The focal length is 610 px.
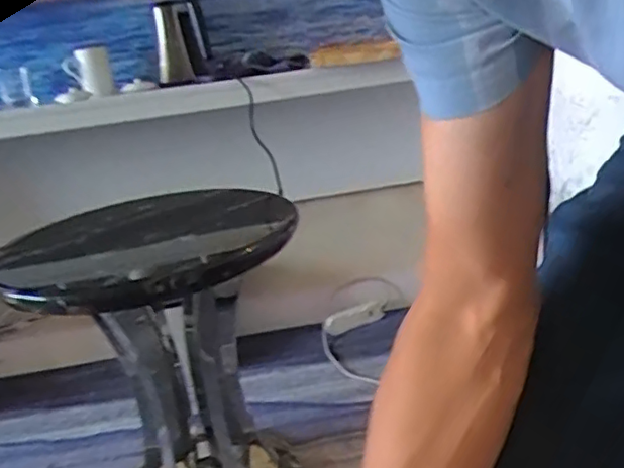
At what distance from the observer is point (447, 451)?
38.9 cm

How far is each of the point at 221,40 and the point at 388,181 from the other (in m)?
0.501

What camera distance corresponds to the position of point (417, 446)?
1.286 feet

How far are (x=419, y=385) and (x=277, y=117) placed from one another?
2.912 ft

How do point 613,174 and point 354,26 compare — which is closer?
point 613,174

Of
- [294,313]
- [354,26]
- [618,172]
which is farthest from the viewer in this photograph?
[294,313]

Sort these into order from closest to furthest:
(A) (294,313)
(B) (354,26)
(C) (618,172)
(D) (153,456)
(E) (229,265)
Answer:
(C) (618,172) → (E) (229,265) → (D) (153,456) → (B) (354,26) → (A) (294,313)

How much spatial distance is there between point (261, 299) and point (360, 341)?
306 millimetres

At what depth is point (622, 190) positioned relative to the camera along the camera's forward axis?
464 millimetres

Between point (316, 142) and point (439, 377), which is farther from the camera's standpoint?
point (316, 142)

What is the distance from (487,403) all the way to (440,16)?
24.3 cm

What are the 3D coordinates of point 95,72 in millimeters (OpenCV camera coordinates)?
(-455, -341, 1281)

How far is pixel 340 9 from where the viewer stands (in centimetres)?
150.8

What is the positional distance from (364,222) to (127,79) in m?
0.813

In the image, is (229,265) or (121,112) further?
(121,112)

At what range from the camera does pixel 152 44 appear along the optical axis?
1336 millimetres

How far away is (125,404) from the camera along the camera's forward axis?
1.498 metres

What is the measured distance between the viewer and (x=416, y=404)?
1.312 ft

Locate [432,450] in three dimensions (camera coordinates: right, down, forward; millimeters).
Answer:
(77, 138, 389)

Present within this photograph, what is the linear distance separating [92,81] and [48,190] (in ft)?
1.094

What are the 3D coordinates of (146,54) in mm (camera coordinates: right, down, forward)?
(-362, -393, 1338)

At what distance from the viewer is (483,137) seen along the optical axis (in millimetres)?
323

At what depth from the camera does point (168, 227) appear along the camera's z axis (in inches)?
41.88
